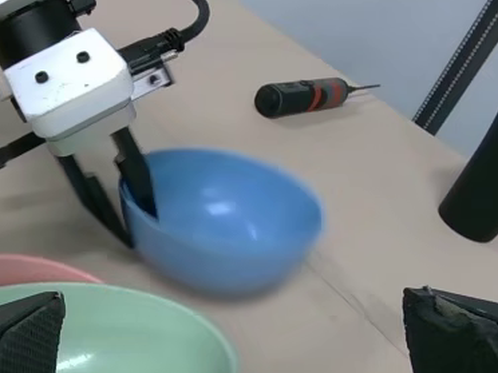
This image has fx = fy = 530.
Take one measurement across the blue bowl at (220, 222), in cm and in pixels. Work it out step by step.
Physical size ≈ 12.6 cm
Endpoints: (119, 186), (307, 254)
Size in the image = √((307 − 119)² + (254 − 186)²) = 200 px
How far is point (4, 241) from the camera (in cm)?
32.8
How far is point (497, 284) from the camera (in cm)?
47.1
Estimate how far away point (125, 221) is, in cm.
33.3
